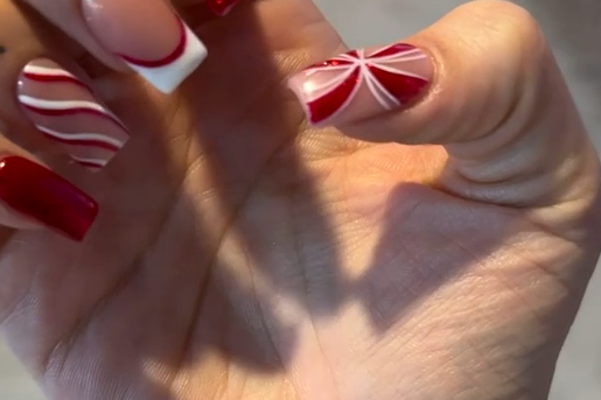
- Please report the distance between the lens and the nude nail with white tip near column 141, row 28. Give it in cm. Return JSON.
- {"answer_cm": 21.6}
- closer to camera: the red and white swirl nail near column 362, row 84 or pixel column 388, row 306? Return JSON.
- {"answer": "red and white swirl nail near column 362, row 84"}
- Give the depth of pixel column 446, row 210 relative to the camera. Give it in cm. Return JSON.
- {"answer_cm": 22.9}
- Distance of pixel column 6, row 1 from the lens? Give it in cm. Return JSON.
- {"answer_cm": 22.2}
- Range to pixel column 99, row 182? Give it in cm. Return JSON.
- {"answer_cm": 24.0}
